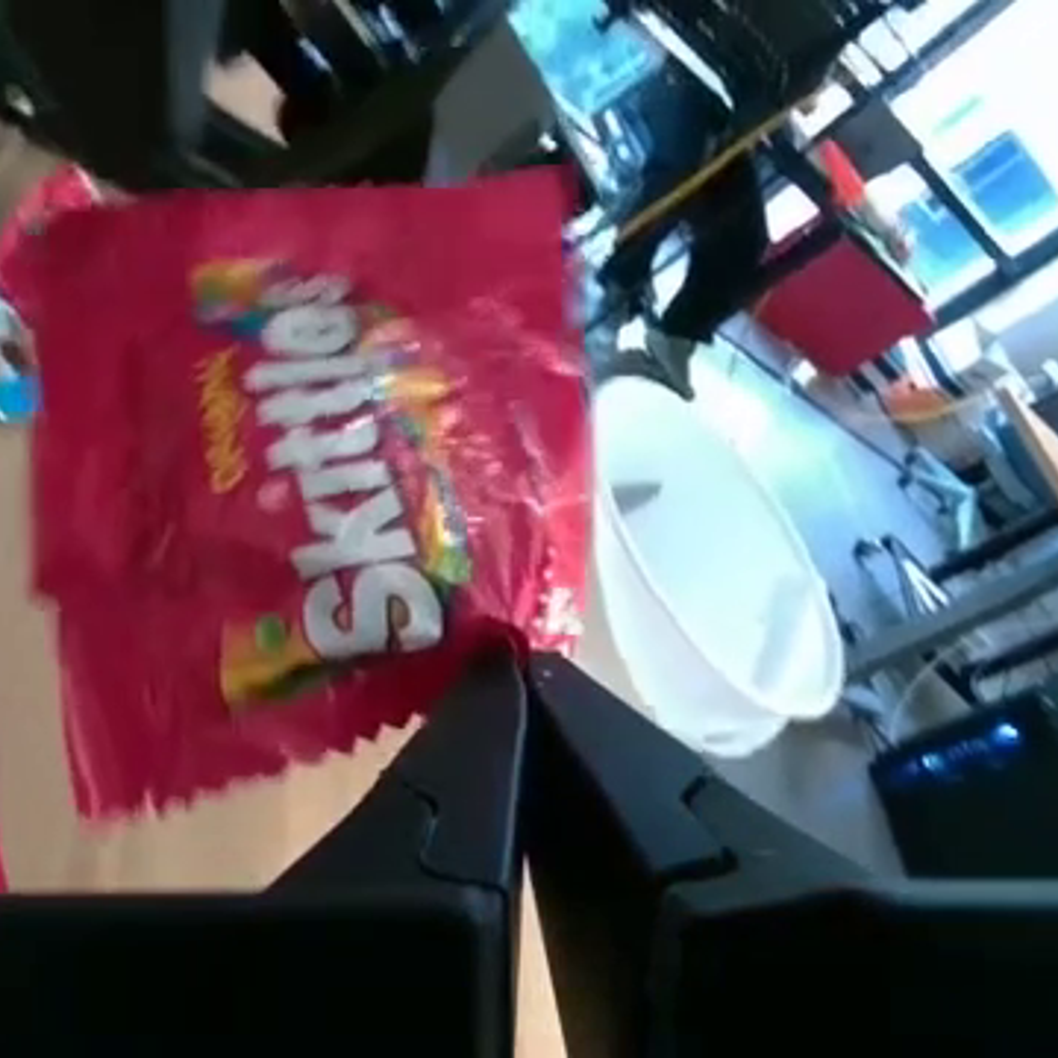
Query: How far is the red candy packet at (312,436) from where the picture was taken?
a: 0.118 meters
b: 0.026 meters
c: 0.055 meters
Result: a: 0.118 meters
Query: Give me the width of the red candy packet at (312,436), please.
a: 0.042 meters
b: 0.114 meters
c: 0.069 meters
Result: c: 0.069 meters
